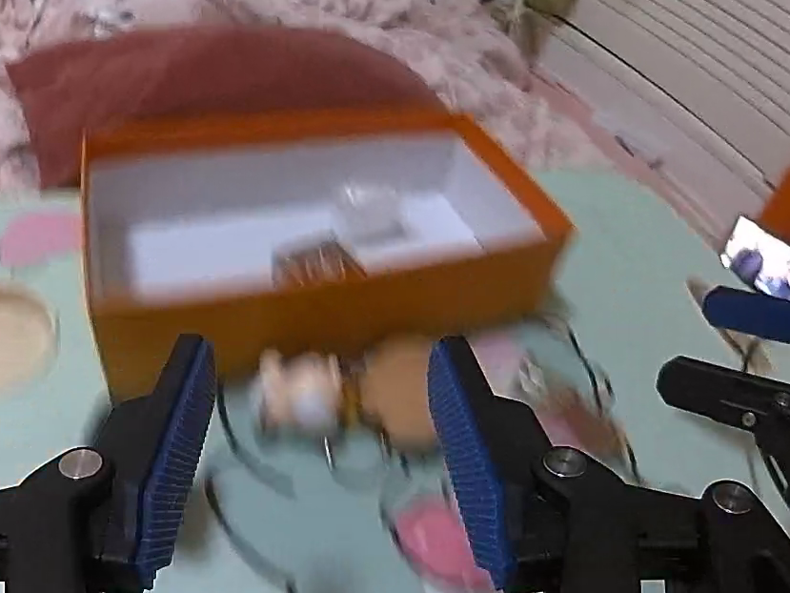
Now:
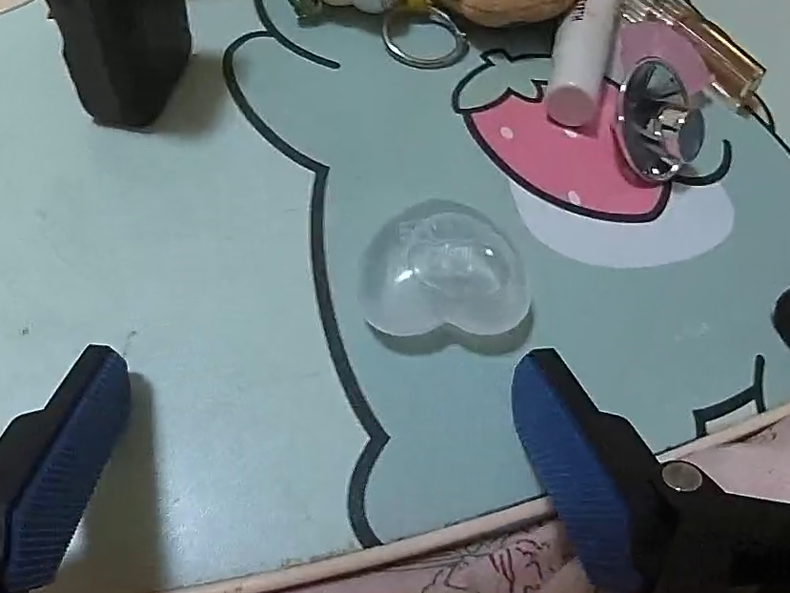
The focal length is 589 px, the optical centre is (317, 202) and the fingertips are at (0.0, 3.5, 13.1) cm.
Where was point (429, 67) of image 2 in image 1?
[361, 477]
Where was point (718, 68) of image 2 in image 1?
[590, 441]
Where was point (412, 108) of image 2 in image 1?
[350, 520]
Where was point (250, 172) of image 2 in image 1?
out of view
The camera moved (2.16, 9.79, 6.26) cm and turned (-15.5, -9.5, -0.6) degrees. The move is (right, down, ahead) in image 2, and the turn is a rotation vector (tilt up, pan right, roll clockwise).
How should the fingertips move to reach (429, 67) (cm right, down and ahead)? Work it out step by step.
In image 1: (361, 477)
Lens distortion: too large to triangulate
Depth by eye ≈ 18.3 cm
Right of the camera ≈ 3.6 cm
Down from the camera ≈ -4.3 cm
From the fingertips = (right, down, depth) - fingertips = (3.6, -4.3, 18.3) - (0.0, 3.5, 13.1) = (3.6, -7.8, 5.2) cm
Is that point where the fingertips would close? no
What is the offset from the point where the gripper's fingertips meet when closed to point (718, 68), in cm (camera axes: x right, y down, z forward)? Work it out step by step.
In image 1: (590, 441)
Lens distortion: too large to triangulate
Depth by eye ≈ 17.3 cm
Right of the camera ≈ 14.5 cm
Down from the camera ≈ -4.9 cm
From the fingertips = (right, down, depth) - fingertips = (14.5, -4.9, 17.3) - (0.0, 3.5, 13.1) = (14.5, -8.4, 4.2) cm
Is that point where the fingertips would close? no
